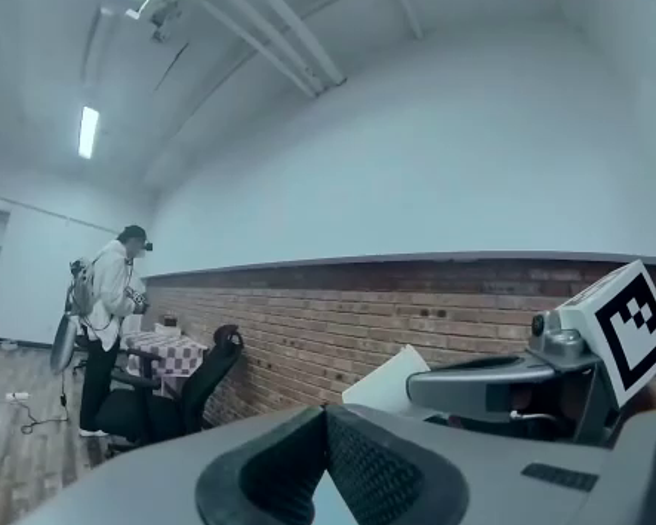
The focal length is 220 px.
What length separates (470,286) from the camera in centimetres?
84.1

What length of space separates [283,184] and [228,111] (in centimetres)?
152.0

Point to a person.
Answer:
(108,328)

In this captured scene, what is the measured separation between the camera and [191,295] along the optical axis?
6.979 ft

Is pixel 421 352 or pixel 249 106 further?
pixel 249 106

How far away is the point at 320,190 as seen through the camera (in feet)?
4.153

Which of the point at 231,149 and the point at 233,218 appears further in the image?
the point at 231,149

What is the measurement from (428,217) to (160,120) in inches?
124.19

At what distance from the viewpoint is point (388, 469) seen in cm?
5.4

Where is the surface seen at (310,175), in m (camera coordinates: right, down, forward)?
(-0.106, -0.532, 1.347)

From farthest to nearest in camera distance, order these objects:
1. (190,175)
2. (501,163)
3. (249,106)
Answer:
(190,175) → (249,106) → (501,163)

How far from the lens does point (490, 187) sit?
774mm

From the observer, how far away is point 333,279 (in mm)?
1215

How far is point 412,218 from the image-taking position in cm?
92.5

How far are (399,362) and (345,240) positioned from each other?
92.0cm

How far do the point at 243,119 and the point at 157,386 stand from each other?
2.612 metres

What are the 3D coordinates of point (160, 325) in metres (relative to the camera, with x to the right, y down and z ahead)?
(-1.733, 0.607, 1.916)

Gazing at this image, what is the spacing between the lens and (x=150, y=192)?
353.0cm
